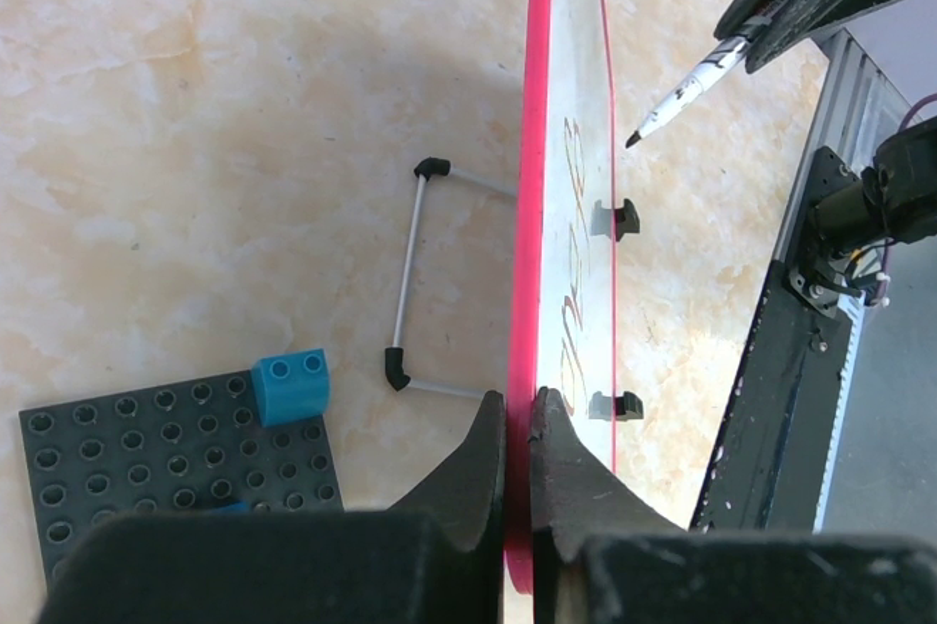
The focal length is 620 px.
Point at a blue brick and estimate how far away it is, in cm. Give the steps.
Position in the image: (290, 387)
Edge pixels: (255, 394), (328, 379)
Size in pixels = √((328 - 255)² + (394 - 379)²) = 75 px
Actual size ≈ 3.6 cm
Depth = focal length · actual size / size in pixels = 620 · 3.6 / 75 = 29.8 cm
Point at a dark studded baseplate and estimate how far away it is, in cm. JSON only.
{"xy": [124, 468], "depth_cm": 28.0}
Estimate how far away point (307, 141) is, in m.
0.374
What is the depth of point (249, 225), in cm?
34.5
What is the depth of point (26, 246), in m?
0.291
